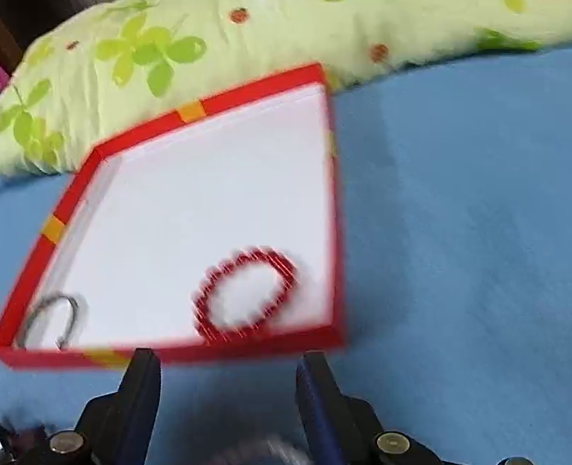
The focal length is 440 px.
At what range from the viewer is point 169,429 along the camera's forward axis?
21.0cm

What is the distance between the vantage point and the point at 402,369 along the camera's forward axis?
194mm

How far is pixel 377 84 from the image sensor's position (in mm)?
384

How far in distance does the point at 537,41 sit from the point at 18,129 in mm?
595

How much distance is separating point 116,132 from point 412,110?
0.31 meters

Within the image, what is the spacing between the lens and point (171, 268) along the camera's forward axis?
29.4 centimetres

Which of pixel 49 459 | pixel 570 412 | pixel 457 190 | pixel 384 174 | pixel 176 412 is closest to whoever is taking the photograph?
pixel 49 459

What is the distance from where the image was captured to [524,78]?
326 mm

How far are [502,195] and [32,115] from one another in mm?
509

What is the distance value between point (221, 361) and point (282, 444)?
60 millimetres

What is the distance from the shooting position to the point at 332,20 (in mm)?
359

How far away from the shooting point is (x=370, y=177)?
29.8 cm

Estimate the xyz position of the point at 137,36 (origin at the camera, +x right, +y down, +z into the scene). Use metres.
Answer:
(-0.161, -0.224, 0.436)

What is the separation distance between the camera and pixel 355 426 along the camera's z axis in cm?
8.6

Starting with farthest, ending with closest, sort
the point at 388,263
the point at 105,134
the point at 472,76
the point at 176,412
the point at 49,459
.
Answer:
the point at 105,134 → the point at 472,76 → the point at 388,263 → the point at 176,412 → the point at 49,459

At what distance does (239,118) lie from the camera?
1.325 ft

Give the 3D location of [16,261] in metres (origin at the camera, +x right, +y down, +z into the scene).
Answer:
(-0.286, 0.030, 0.400)

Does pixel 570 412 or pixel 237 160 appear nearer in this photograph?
pixel 570 412

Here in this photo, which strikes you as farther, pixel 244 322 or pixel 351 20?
pixel 351 20

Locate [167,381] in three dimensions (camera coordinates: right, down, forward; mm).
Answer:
(-66, 85, 232)

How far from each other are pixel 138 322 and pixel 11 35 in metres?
0.96

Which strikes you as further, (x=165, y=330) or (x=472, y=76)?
(x=472, y=76)

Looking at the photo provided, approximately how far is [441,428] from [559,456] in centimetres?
5.7
